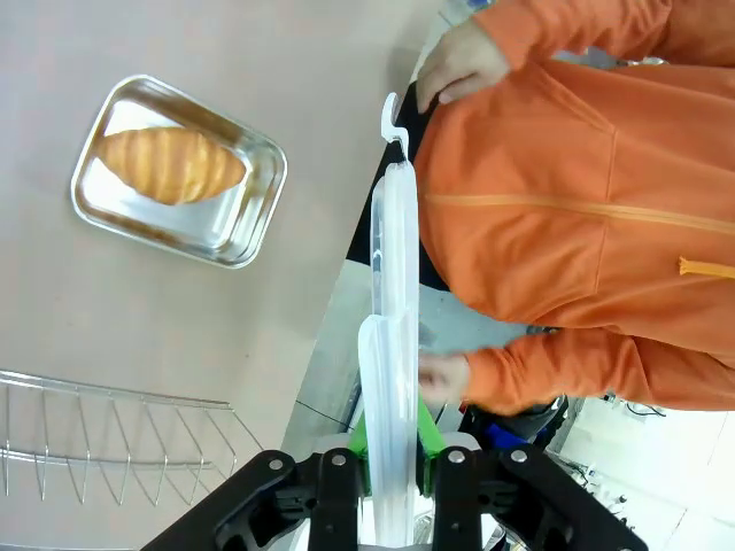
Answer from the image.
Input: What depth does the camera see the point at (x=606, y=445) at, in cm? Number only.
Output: 310.6
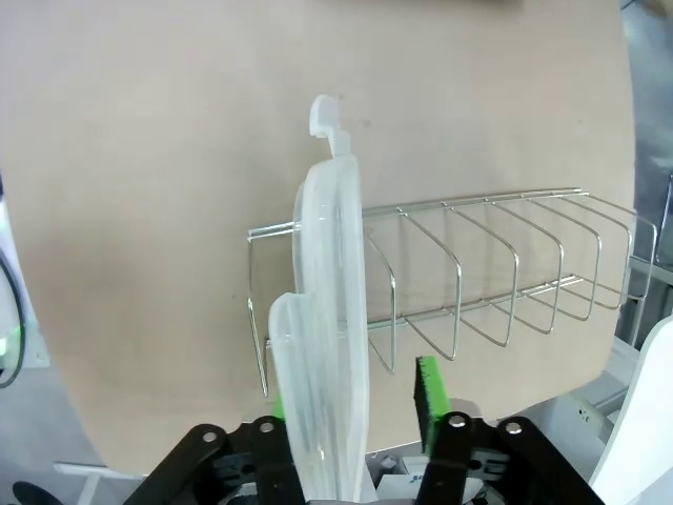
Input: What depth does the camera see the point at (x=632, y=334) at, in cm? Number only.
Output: 131.1
